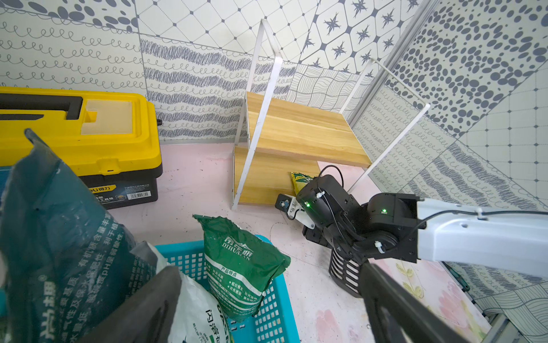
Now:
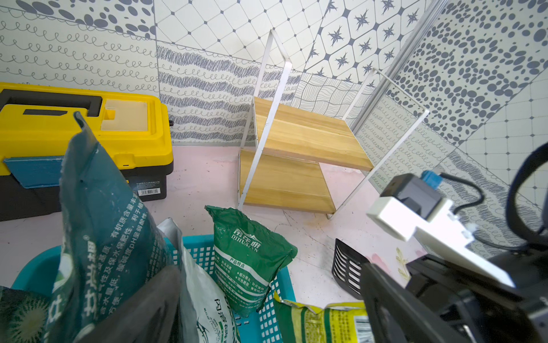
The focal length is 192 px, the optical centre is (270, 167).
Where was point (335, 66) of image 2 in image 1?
[332, 56]
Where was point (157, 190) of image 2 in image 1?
[148, 193]
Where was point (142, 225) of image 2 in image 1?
[117, 248]
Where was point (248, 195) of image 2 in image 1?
[242, 195]
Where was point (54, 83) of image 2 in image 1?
[32, 83]
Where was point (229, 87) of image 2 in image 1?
[221, 81]
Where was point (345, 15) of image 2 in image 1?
[342, 1]
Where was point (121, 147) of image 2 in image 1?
[103, 152]
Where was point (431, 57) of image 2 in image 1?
[432, 45]
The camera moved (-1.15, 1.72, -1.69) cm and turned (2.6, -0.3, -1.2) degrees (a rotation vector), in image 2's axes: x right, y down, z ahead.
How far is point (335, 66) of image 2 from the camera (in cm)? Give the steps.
Match in image 1: (332, 56)
Lens distortion: small, but non-square pixels can throw off triangulation
Depth ≈ 65.8 cm
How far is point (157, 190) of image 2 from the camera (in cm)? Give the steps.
Match in image 1: (148, 193)
Lens distortion: small
Without the rotation = (148, 193) rotated by (-2.6, 0.3, 1.2) degrees = (148, 199)
Disparity in x = 148 − 157 = -9 px, too small to triangulate
Depth ≈ 43.4 cm
